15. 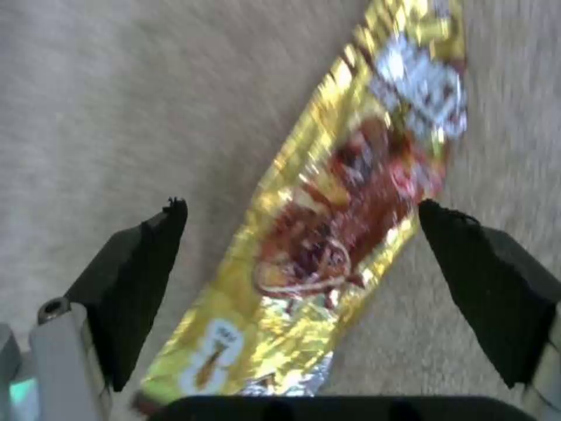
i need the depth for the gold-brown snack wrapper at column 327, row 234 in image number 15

0.133 meters

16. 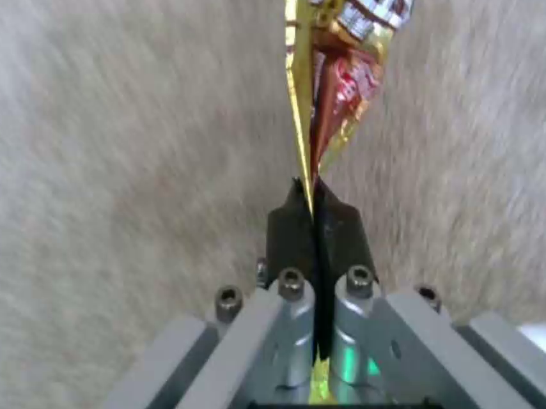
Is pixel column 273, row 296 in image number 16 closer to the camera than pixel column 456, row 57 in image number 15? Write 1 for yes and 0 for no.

1

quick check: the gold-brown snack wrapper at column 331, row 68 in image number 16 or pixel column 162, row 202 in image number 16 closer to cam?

The gold-brown snack wrapper at column 331, row 68 in image number 16

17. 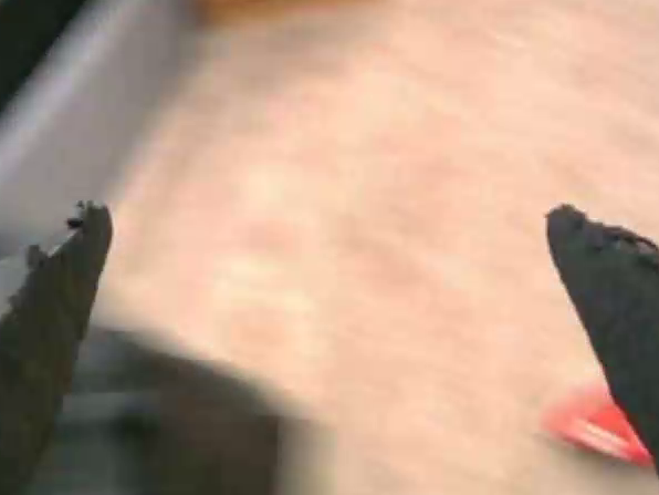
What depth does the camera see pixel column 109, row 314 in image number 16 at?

0.149 meters

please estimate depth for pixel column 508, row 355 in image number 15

0.080 meters

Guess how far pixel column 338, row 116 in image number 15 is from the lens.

0.127 meters

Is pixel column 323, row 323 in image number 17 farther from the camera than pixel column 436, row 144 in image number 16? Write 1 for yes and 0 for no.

1

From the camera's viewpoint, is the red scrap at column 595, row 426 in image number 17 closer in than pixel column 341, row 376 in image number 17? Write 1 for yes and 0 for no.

1

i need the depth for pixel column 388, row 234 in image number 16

0.148 meters

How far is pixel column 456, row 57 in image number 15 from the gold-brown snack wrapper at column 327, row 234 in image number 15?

0.083 meters

